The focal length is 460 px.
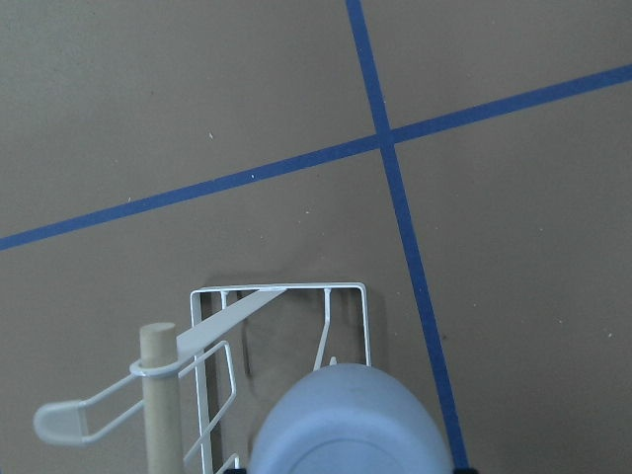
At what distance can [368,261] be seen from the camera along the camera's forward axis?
0.329 metres

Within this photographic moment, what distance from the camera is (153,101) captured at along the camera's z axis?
0.353 metres

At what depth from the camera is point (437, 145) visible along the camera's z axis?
1.025 feet

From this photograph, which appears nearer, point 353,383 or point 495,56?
point 353,383

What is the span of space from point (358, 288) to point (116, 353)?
0.210 meters

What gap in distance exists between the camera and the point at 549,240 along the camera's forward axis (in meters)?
0.302

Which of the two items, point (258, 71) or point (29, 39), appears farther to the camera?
point (29, 39)

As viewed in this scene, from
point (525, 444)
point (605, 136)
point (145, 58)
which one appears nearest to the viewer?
point (605, 136)

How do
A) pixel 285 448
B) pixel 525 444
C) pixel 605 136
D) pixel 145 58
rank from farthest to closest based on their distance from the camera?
pixel 145 58 → pixel 525 444 → pixel 605 136 → pixel 285 448

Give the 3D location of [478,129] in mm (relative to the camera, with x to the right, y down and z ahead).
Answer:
(108, -73, 306)

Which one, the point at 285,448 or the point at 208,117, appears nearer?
the point at 285,448

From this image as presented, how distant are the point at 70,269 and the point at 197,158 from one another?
0.147 meters

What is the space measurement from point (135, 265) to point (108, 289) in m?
0.034

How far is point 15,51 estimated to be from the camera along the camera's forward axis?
1.231 ft

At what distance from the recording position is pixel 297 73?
328 mm

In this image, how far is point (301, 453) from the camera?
5.18 inches

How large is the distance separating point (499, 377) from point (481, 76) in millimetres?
204

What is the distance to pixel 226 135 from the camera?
13.52 inches

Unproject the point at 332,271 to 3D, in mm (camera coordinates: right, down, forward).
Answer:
(12, 23, 335)

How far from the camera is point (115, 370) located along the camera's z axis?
0.380m

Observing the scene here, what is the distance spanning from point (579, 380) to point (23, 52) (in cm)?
48.9

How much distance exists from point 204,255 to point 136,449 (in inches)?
6.95

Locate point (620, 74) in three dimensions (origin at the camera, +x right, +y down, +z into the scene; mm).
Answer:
(191, -103, 286)
